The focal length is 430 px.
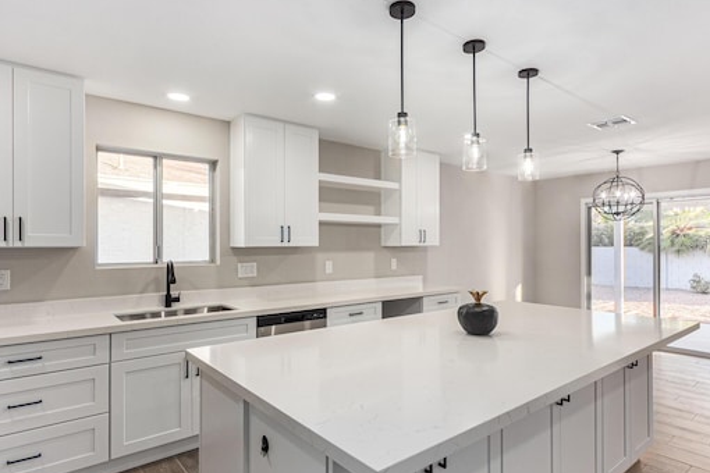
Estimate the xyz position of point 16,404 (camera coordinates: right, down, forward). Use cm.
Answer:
(-178, 89, 235)

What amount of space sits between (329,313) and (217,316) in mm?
914

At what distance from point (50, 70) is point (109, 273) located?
4.39ft

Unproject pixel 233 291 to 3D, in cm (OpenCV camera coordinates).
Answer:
(-101, 46, 365)

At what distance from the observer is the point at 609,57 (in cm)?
234

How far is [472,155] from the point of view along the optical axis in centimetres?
229

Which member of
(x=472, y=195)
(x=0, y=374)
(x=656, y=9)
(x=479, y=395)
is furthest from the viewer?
(x=472, y=195)

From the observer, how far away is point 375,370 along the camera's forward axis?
1.60 meters

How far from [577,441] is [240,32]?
2.50 meters

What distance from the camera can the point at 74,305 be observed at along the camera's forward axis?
9.79ft

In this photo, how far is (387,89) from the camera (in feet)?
9.51

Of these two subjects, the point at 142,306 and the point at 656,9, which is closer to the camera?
the point at 656,9

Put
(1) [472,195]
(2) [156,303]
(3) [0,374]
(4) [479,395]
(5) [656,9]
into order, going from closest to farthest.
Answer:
(4) [479,395]
(5) [656,9]
(3) [0,374]
(2) [156,303]
(1) [472,195]

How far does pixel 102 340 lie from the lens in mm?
2570

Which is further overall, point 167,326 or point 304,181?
point 304,181

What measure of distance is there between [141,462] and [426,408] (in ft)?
7.80

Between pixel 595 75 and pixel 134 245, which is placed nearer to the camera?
pixel 595 75

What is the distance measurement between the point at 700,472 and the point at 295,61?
11.3 feet

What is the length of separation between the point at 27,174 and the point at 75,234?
1.37 feet

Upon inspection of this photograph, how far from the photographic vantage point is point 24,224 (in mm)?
2600

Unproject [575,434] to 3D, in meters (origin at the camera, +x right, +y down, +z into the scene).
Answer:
(0.99, 0.89, 1.85)

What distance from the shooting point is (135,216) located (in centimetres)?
335

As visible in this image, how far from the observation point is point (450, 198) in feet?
18.1
